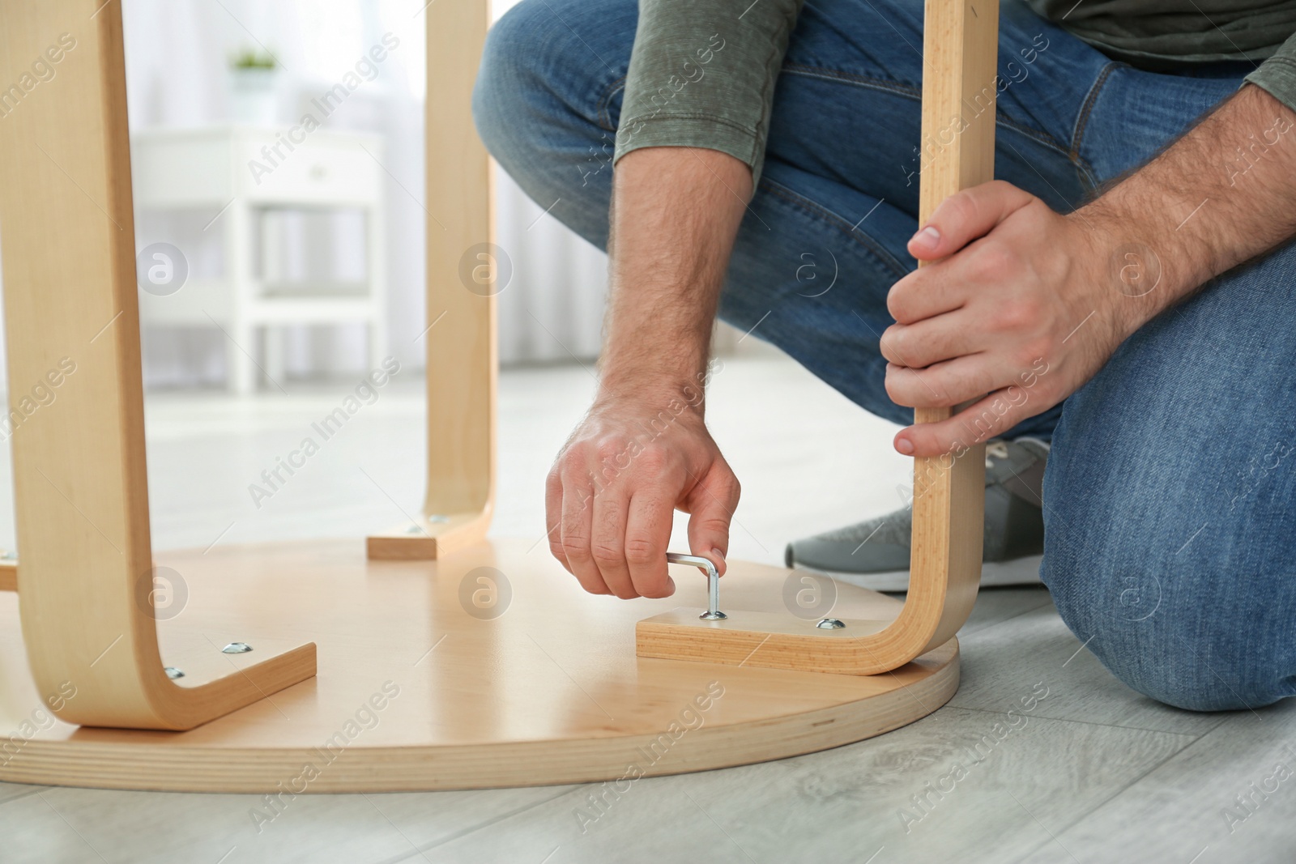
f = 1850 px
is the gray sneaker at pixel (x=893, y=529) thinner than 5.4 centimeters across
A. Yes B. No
B
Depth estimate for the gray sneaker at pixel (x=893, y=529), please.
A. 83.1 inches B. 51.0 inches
B
